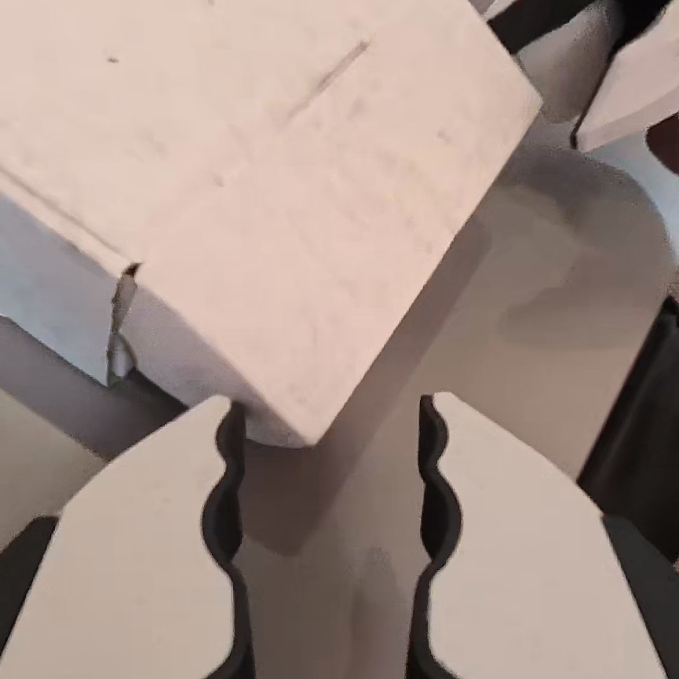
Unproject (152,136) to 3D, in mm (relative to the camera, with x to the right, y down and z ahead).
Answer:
(-40, -41, 146)

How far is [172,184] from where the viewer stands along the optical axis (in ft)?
0.466

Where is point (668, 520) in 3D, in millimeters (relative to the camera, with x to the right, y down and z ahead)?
(168, 96, 312)

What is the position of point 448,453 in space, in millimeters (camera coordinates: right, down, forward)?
(18, 20, 104)

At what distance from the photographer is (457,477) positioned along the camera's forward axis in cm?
9.8

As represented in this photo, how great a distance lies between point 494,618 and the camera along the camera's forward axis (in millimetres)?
71

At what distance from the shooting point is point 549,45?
0.249 metres

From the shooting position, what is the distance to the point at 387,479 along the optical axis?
18.6 cm

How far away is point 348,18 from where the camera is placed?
0.188 m

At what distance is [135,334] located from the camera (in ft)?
0.465

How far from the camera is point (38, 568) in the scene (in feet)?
0.258

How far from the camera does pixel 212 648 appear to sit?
67 millimetres
